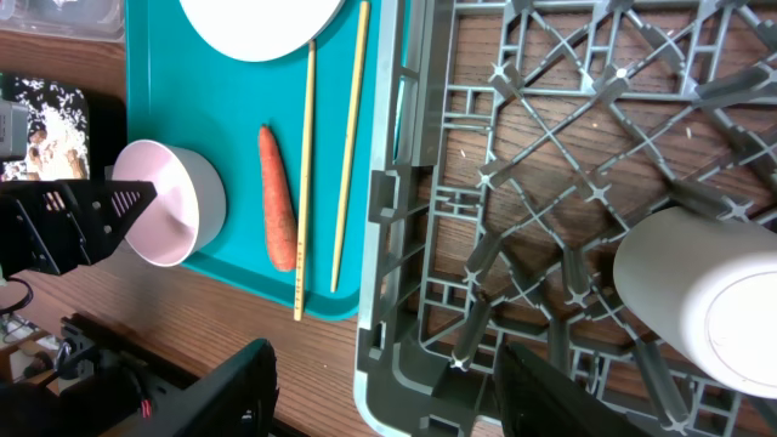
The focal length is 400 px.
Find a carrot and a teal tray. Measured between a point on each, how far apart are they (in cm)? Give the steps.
Carrot: pixel (279, 213), depth: about 34.2 cm
Teal tray: pixel (203, 96), depth: about 37.9 cm
Offset across the image: about 14.2 cm
Depth offset = 37.9 - 34.2 = 3.7 cm
Total distance = sqrt(offset across the image^2 + depth offset^2) = sqrt(14.2^2 + 3.7^2) = 14.7 cm
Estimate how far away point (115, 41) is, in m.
0.411
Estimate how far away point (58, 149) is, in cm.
47.4
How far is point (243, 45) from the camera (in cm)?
33.7
